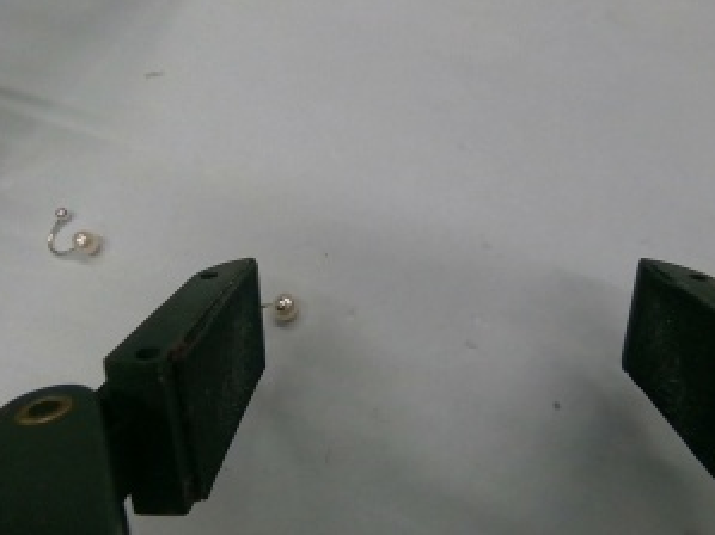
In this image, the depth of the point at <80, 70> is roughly 16 centimetres.
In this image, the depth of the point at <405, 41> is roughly 16 centimetres.
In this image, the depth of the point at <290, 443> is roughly 10 centimetres.
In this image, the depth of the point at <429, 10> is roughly 17 centimetres.
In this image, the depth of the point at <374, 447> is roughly 10 centimetres.
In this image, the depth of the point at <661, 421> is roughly 10 centimetres.
